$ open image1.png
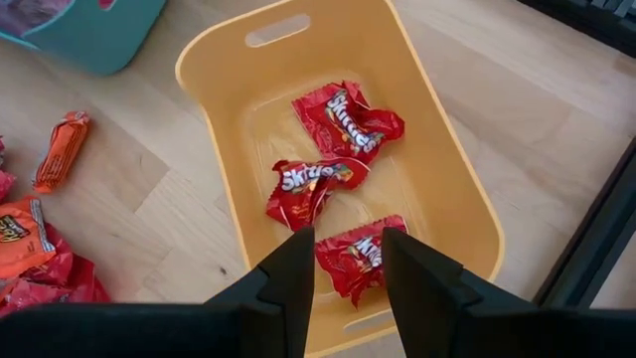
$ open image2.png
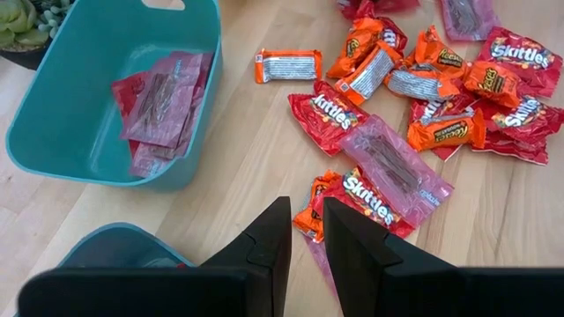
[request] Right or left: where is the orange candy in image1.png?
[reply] left
